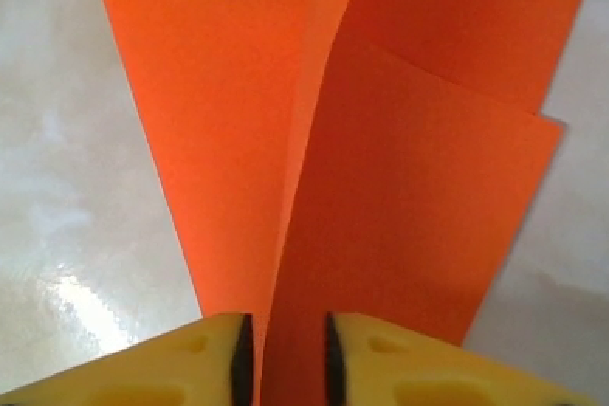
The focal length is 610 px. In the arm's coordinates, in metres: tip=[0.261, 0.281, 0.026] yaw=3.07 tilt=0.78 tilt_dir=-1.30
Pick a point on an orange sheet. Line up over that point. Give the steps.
Orange sheet: at (340, 67)
Where the gripper would land: (311, 337)
Gap right in the picture: about 0.008 m
Gap up in the picture: about 0.048 m
Picture right, in the arm's axes = (cos(yaw), sin(yaw)) = (cos(3.07), sin(3.07)) = (-0.997, 0.072)
Picture up, in the arm's axes = (-sin(yaw), cos(yaw)) = (-0.072, -0.997)
Move = gap right * picture right + gap up * picture up = 0.008 * (-0.997, 0.072) + 0.048 * (-0.072, -0.997) = (-0.011, -0.047) m
Goal = tip + move = (0.261, 0.281) + (-0.011, -0.047) = (0.250, 0.234) m
Length of the move = sqrt((-0.011)^2 + (-0.047)^2) = 0.048 m
Already lined up (within 0.02 m)? 0.048 >= 0.02, so no
